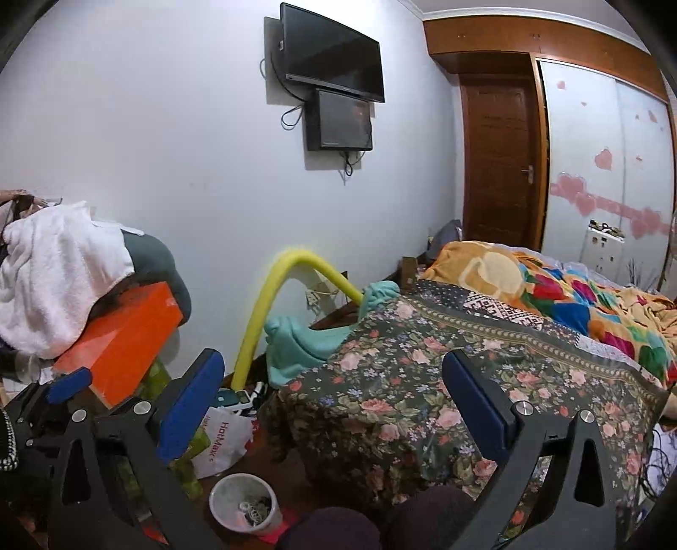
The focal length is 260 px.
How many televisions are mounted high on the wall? There is one television mounted high on the wall.
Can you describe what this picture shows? It shows a cluttered bedroom with a flower-patterned cover and a colourful blanket on the bed, a wall-mounted TV, a wardrobe with pink hearts, and black and blue grippers in the foreground.
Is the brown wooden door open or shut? The brown wooden door is shut.
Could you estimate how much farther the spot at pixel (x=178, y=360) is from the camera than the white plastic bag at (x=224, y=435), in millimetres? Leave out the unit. 156
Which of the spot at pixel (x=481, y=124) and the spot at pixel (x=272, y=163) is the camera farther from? spot at pixel (x=481, y=124)
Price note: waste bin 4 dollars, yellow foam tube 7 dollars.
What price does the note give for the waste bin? The note gives 4 dollars for the waste bin.
